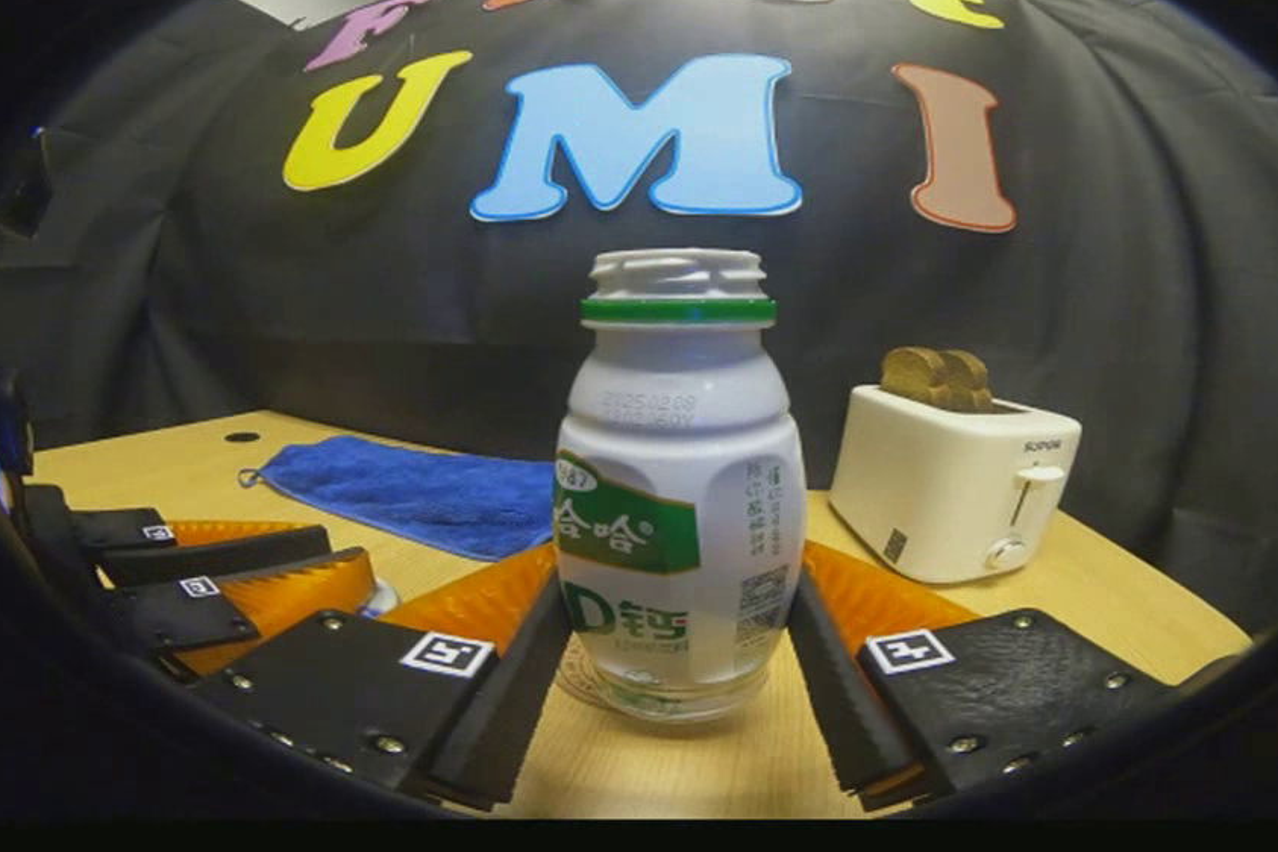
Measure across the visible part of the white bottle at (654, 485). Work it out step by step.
Real size ≈ 5.6 cm
Opposite edges: (555, 485), (804, 485)
Size in the image = 804 - 555 = 249 px
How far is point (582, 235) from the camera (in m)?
0.452
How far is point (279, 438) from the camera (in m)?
0.510
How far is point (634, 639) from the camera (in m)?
0.100
